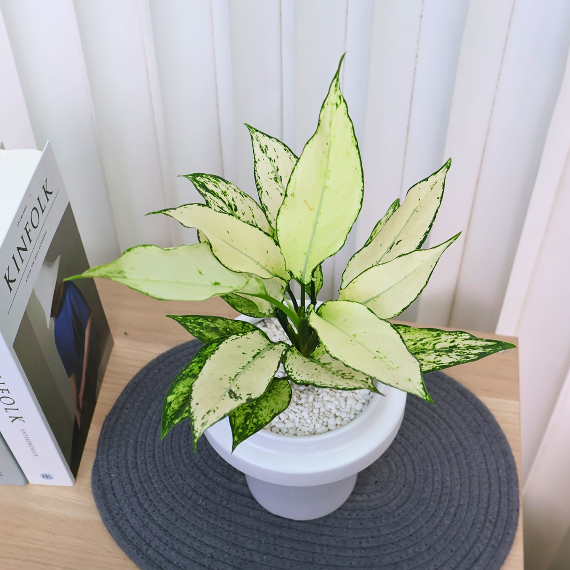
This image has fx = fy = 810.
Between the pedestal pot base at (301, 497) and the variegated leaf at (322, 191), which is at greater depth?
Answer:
the pedestal pot base
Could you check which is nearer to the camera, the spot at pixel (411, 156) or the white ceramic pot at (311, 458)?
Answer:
the white ceramic pot at (311, 458)
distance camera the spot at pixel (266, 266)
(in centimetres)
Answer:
60.4 cm
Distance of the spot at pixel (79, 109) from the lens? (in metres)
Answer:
0.950 m
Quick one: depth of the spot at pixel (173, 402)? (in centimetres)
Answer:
60.4 cm
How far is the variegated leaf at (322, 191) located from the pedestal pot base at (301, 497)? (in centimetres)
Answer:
30.1 cm
